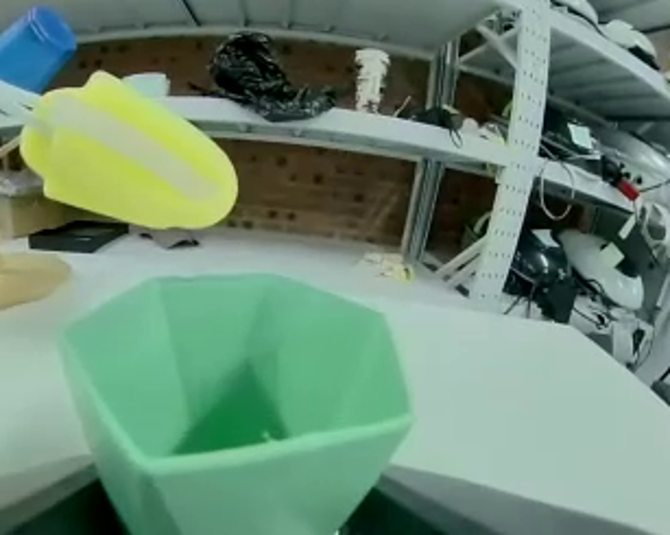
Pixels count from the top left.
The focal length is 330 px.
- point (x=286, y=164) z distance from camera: 142.6 cm
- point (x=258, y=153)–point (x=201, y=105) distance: 69.3 cm
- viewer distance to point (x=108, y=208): 11.8 cm
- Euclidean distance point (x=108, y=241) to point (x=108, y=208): 99.8 cm
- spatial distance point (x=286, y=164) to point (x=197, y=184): 137.0 cm
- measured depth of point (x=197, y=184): 12.8 cm
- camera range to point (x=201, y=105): 70.6 cm
